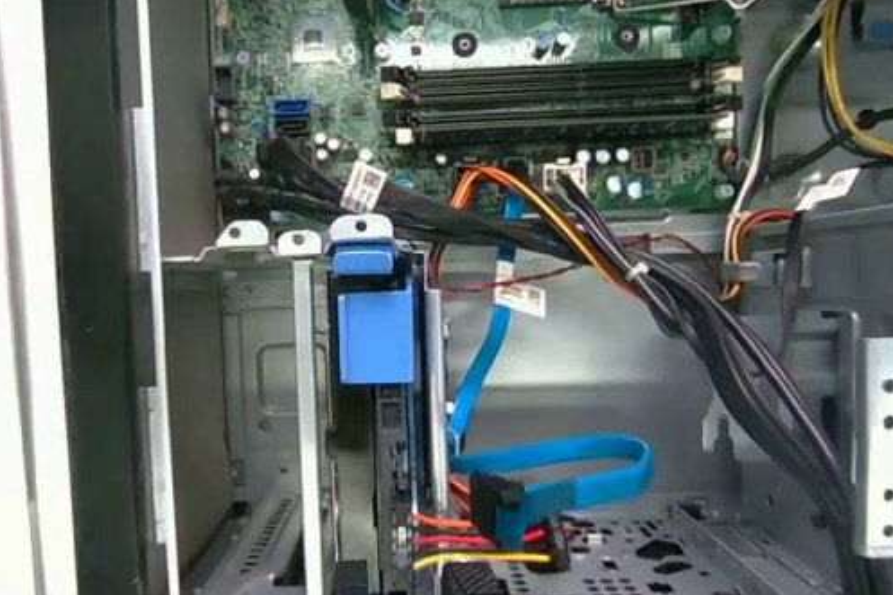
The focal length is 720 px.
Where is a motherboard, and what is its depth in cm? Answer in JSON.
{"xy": [415, 27], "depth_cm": 33.7}
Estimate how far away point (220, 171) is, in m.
0.336
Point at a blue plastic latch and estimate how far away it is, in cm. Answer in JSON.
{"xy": [376, 320], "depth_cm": 20.4}
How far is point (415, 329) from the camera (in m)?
0.210
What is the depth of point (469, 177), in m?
0.308
